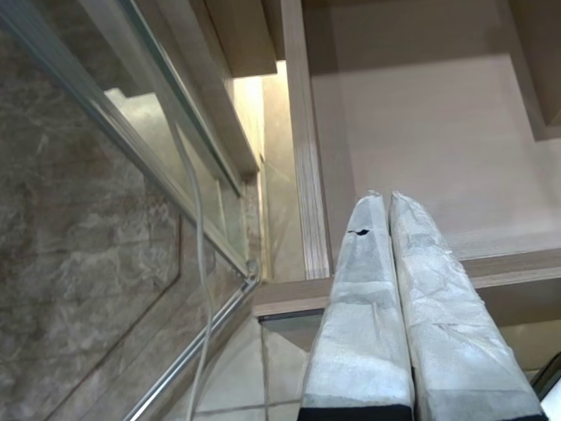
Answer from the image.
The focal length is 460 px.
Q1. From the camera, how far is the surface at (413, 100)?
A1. The camera is 48.7 centimeters from the surface at (413, 100).

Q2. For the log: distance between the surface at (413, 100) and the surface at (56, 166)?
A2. Roughly 59.1 centimeters.

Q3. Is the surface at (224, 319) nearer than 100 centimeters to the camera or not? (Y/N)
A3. Y

